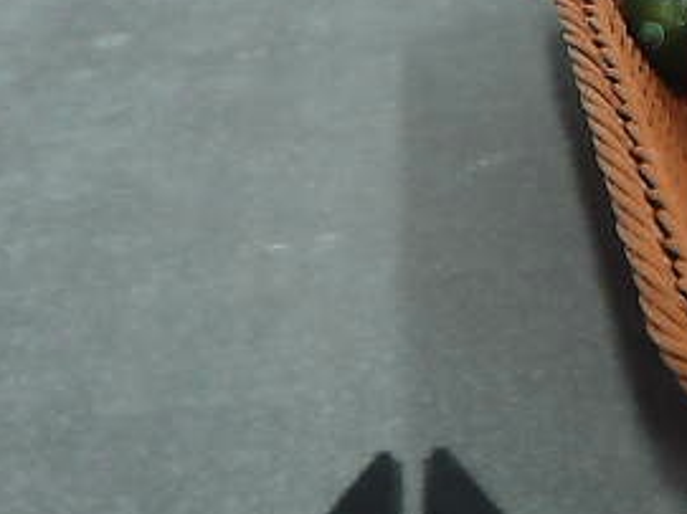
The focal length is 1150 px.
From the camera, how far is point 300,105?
45.4cm

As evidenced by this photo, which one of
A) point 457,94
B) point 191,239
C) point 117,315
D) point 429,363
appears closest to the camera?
point 429,363

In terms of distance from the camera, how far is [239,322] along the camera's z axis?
34.4cm

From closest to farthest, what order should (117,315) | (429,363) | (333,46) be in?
(429,363) < (117,315) < (333,46)

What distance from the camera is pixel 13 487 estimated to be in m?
0.30

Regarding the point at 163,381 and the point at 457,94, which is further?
the point at 457,94

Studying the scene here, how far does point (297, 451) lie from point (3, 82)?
28.8cm

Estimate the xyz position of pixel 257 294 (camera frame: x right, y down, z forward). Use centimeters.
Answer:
(-2.6, 1.2, 35.4)

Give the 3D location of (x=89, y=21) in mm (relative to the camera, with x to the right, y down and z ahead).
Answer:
(-122, -115, 563)

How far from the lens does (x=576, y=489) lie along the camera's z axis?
0.27 m

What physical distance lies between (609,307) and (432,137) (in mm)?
119

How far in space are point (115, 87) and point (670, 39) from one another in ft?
0.78

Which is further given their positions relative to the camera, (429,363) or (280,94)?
(280,94)

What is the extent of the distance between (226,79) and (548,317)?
0.21 m

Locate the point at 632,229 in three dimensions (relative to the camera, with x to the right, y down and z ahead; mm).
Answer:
(64, -6, 252)

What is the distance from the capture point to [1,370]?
0.34 metres

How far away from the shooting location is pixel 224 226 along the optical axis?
39.0cm

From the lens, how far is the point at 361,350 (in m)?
0.33

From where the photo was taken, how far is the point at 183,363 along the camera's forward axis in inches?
13.09

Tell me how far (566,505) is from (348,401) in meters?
0.07

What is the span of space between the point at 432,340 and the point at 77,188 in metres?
0.17

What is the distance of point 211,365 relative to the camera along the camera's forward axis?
32.9 cm

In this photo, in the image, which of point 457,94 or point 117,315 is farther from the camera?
point 457,94
